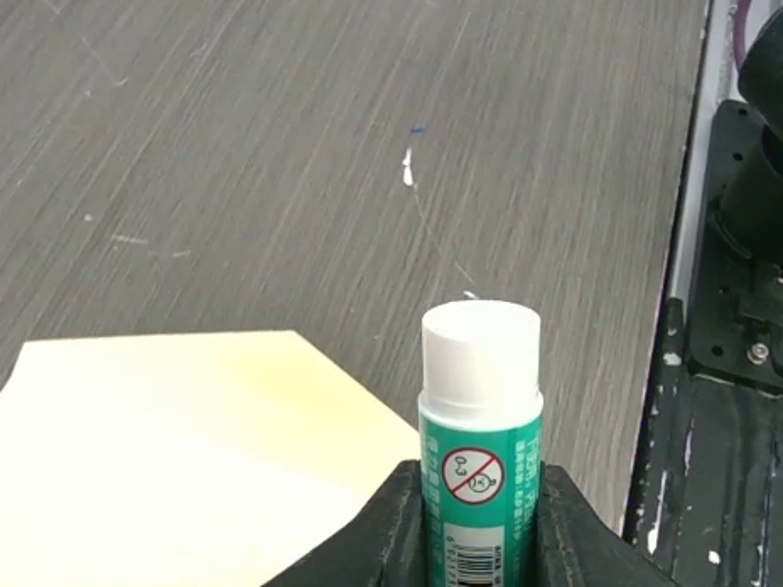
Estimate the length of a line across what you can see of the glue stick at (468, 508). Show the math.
Actual span ~ 1.7 cm
Endpoints: (426, 508), (534, 508)
Span in the image = 534 - 426 = 108 px
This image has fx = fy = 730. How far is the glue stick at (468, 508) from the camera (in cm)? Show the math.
Distance = focal length * actual span / span in the image = 730 * 1.7 / 108 = 11.5 cm
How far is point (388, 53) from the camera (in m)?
0.442
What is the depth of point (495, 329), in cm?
10.4
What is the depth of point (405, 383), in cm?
34.4
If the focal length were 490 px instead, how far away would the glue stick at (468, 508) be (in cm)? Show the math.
Distance = focal length * actual span / span in the image = 490 * 1.7 / 108 = 7.7 cm
